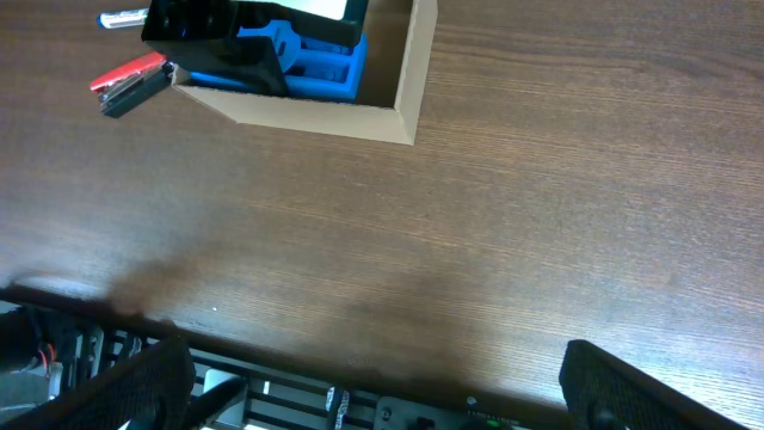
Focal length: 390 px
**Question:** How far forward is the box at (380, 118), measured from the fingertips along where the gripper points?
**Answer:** Around 23.5cm forward.

